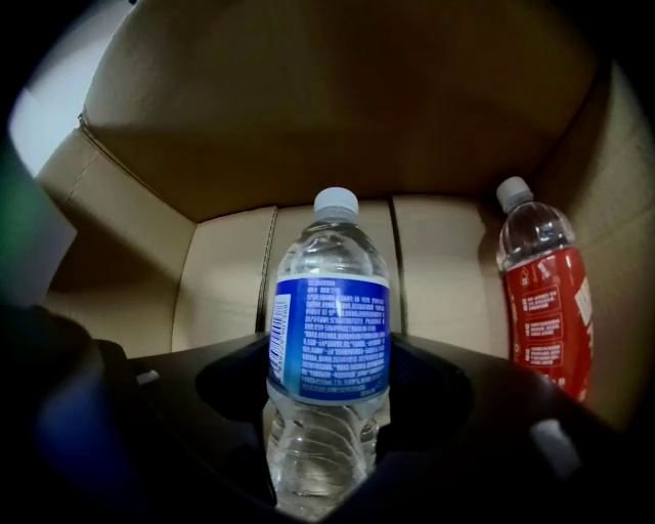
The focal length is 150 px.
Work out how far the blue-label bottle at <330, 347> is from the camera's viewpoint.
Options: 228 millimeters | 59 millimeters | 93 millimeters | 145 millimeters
59 millimeters
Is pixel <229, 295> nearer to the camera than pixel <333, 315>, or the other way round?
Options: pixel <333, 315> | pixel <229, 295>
pixel <333, 315>
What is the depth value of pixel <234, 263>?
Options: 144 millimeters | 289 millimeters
144 millimeters
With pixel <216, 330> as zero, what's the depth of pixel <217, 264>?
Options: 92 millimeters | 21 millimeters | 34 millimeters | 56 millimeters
21 millimeters
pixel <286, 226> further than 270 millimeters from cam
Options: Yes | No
No
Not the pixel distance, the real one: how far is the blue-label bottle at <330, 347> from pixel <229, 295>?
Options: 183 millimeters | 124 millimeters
124 millimeters
